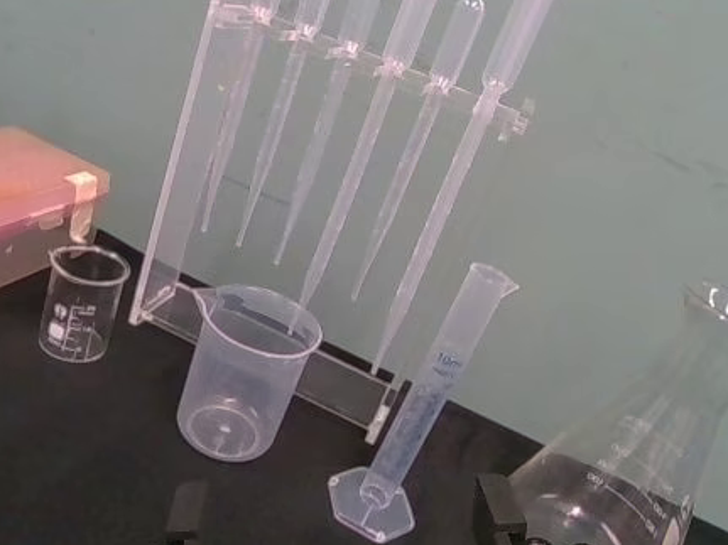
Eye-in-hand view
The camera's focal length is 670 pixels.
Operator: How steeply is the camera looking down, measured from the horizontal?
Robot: 25 degrees
